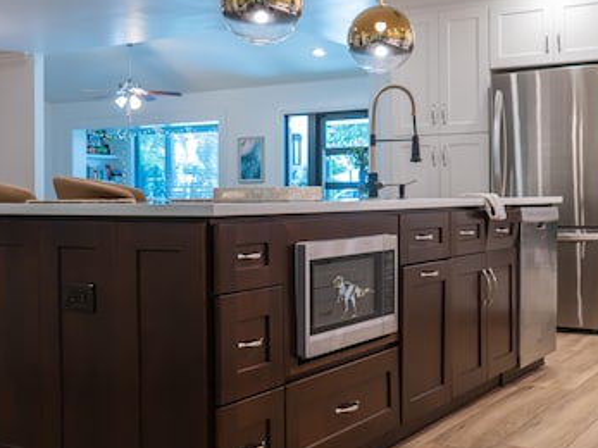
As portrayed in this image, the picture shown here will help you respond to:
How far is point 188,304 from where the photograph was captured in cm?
199

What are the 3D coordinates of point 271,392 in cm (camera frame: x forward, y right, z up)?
(219, -7, -43)

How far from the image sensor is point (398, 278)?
2.82 metres

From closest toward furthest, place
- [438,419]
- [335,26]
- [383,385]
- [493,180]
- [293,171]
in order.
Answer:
[383,385], [438,419], [493,180], [335,26], [293,171]

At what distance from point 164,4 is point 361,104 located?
14.7 ft

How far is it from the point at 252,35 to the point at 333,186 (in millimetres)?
8119

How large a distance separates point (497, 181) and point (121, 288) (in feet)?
13.1

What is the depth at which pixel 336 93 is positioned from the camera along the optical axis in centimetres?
1058

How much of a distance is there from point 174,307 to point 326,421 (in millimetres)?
667

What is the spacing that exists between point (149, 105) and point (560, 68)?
24.9 feet

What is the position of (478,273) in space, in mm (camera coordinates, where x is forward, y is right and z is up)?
(3419, 703, -193)

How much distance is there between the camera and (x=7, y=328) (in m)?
2.32

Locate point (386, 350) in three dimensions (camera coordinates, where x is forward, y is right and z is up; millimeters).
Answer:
(2747, 277, -402)

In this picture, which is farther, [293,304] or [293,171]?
[293,171]

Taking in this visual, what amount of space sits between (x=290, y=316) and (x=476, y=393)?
62.6 inches

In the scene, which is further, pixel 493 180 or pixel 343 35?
pixel 343 35

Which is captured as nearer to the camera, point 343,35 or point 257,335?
point 257,335

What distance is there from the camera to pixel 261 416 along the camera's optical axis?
7.07ft

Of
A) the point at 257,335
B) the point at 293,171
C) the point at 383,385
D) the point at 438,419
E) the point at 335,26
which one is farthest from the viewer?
the point at 293,171

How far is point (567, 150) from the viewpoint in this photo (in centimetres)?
541

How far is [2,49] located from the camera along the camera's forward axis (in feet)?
26.8

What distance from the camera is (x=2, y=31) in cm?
722

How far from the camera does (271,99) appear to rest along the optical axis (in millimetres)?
11045
